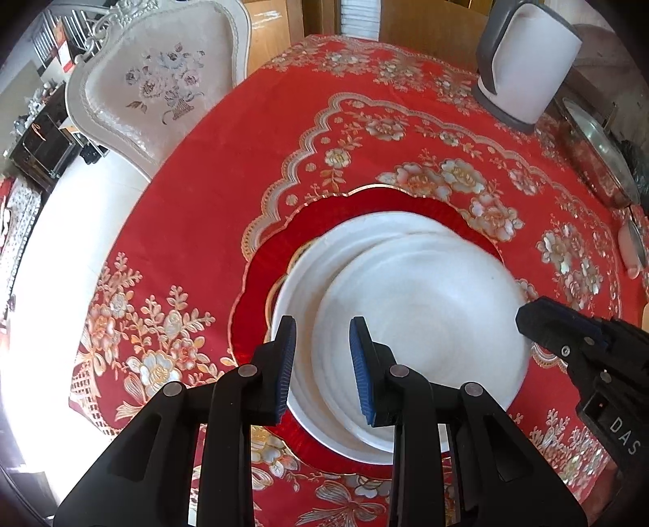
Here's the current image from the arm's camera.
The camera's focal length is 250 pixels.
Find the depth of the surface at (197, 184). 0.246 m
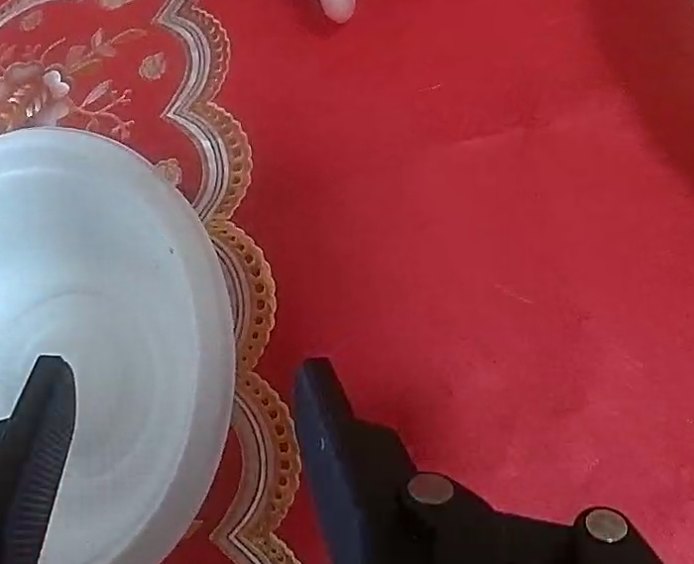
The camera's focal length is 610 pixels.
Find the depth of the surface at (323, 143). 0.184 m
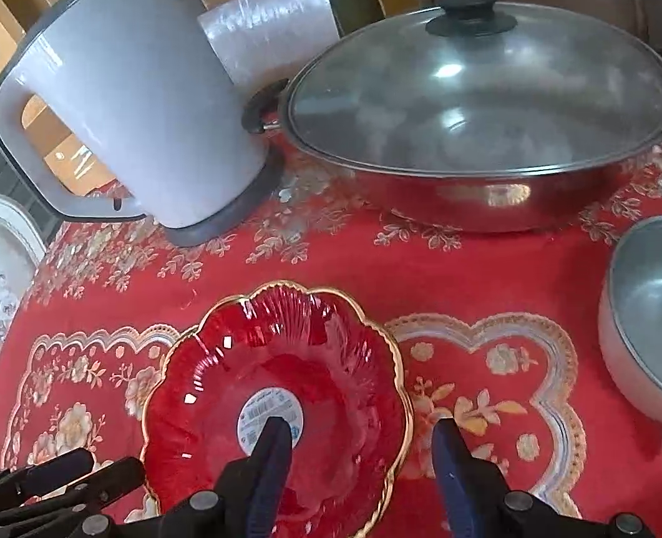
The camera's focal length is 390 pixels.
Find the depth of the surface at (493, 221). 0.197 m
